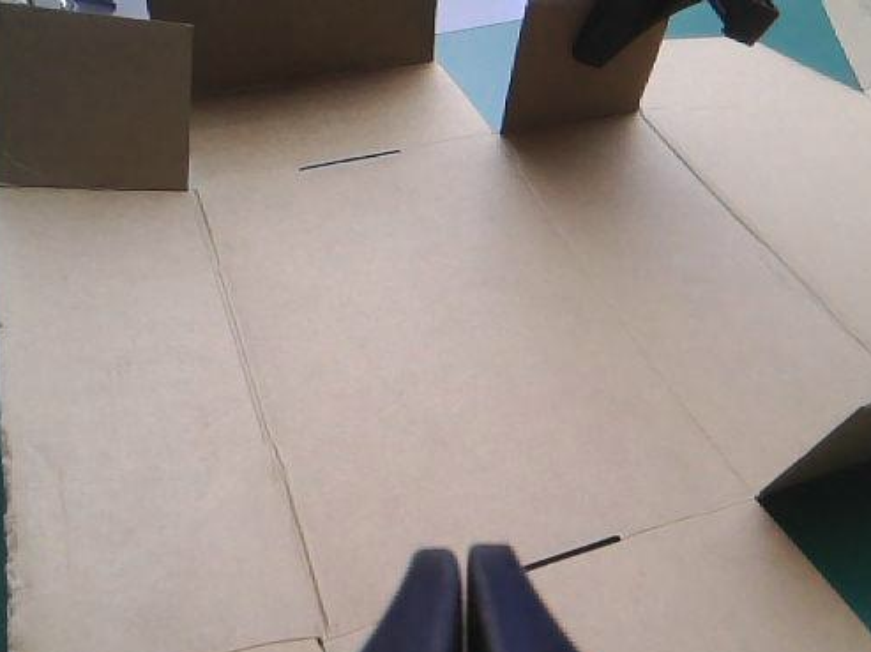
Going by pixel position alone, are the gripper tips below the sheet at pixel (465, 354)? yes
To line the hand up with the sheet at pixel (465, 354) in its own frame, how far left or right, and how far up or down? right: 1 cm; down: 7 cm
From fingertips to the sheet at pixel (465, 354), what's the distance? 32 cm
